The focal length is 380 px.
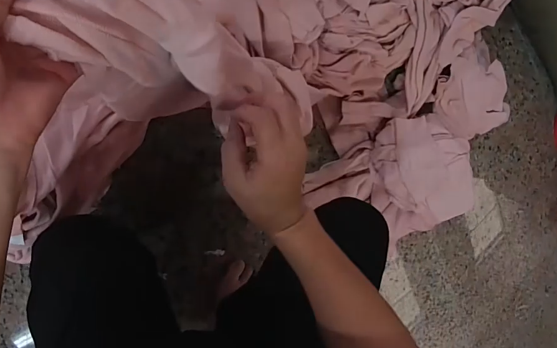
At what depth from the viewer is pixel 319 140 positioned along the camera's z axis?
30.54 inches

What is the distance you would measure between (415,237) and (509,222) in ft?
1.269

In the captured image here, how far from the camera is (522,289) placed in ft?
3.494

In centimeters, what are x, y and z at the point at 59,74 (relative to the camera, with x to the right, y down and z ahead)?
(-14.0, -6.6, 21.3)

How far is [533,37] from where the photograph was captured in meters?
0.944

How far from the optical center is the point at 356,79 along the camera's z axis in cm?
69.3

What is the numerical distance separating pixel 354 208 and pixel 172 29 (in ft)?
1.154

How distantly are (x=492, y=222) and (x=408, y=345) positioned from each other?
0.779m

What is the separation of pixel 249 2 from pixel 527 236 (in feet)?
3.477

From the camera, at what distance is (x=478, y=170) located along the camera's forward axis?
2.989 ft

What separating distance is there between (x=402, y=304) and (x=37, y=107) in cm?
90.0

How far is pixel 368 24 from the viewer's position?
643 mm

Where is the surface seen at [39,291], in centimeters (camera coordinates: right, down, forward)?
(-27.6, 14.6, 37.5)

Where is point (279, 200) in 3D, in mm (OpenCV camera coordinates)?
(1, 23, 335)

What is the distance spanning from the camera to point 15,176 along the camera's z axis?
0.194 meters

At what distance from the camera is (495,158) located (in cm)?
93.0

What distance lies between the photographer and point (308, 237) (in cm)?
35.1
